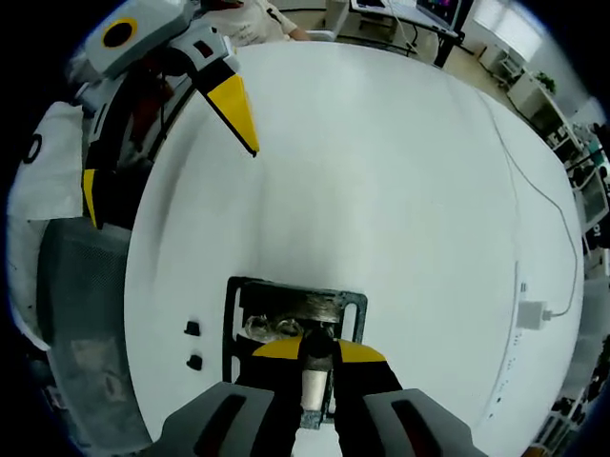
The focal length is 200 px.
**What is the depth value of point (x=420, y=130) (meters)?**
About 0.229 m

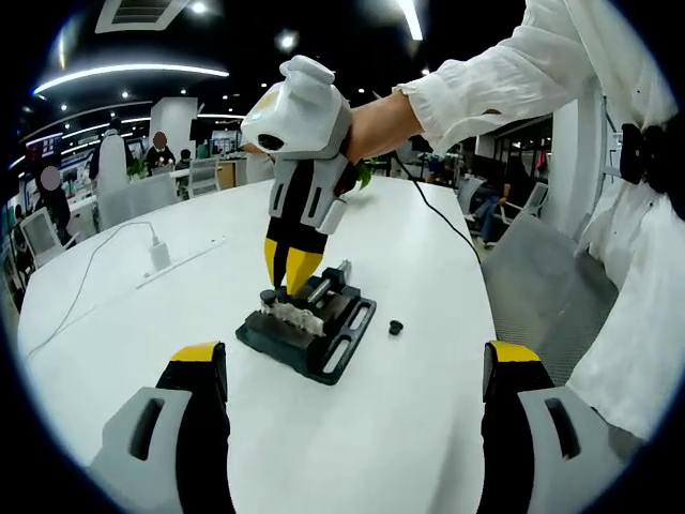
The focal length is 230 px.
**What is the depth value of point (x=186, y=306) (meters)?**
About 0.283 m

